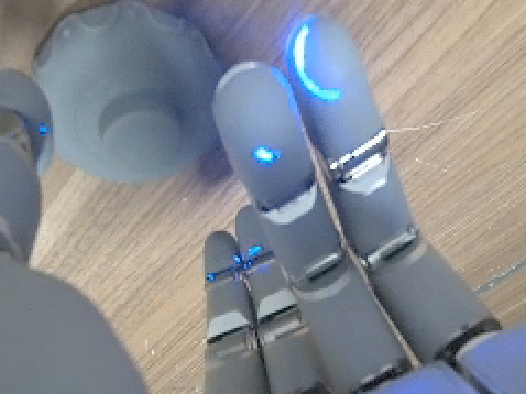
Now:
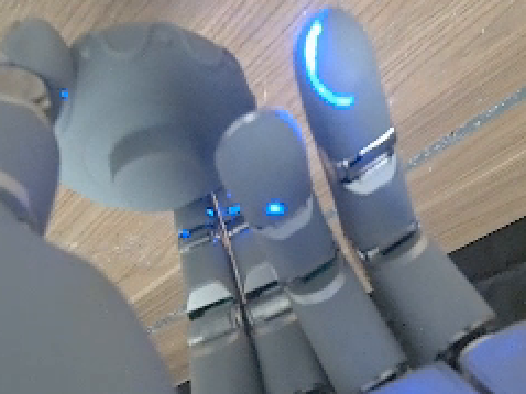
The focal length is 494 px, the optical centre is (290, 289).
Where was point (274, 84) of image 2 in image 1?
hidden
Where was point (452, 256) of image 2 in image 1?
hidden
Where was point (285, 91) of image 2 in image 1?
hidden
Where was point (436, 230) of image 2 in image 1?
hidden
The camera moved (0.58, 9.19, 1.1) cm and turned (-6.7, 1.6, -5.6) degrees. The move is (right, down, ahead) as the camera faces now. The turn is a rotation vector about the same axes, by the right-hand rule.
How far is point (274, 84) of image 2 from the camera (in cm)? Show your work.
Same point in image 1: hidden, so can't triangulate
Depth by eye ≈ 32.5 cm
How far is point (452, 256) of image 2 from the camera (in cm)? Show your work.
Same point in image 1: hidden, so can't triangulate
Depth by eye ≈ 67.7 cm
